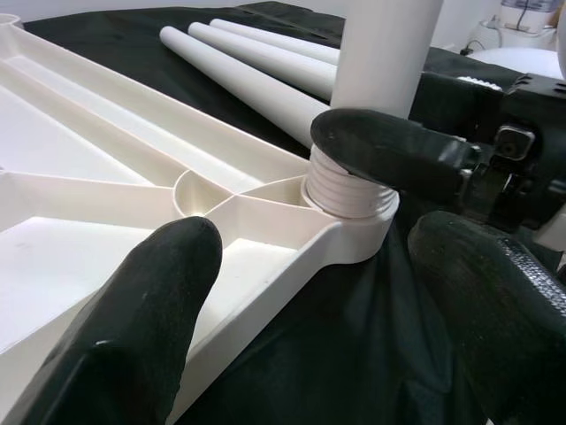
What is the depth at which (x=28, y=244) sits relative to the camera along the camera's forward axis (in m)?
0.191

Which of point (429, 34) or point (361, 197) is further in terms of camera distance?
point (361, 197)

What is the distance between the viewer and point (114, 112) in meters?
0.289

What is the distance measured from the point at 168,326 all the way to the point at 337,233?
0.405 ft

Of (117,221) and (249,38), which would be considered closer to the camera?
(117,221)

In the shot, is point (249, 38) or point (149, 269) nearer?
point (149, 269)

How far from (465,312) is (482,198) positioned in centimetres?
6.9

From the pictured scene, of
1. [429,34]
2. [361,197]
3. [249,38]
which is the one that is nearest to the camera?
[429,34]

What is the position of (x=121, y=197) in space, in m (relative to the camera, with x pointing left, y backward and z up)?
(0.090, -0.195, 0.008)

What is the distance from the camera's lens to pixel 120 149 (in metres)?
0.244

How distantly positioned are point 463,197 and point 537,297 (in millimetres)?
74

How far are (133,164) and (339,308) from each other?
164 mm

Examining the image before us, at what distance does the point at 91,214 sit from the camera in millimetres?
202

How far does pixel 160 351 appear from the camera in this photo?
0.064 metres

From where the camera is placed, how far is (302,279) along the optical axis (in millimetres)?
174

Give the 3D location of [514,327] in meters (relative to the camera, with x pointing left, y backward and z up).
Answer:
(-0.040, -0.062, -0.020)

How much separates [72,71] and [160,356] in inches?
13.32

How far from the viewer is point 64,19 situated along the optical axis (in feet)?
1.473

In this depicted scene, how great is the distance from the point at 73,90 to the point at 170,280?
0.317 meters

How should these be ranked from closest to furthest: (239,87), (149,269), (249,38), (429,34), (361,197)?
(149,269), (429,34), (361,197), (239,87), (249,38)

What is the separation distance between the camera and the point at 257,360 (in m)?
0.153

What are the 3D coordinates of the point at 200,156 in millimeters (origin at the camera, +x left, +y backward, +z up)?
(61, -255, 40)

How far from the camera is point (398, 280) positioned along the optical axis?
191 millimetres
